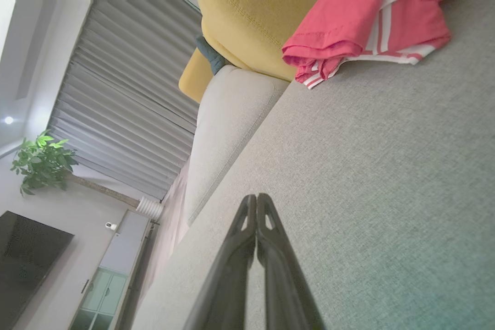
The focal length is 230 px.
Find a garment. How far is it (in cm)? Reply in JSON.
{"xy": [364, 31], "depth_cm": 17.1}
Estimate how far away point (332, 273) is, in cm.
15.8
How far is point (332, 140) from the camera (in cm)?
21.4
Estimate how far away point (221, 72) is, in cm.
211.7
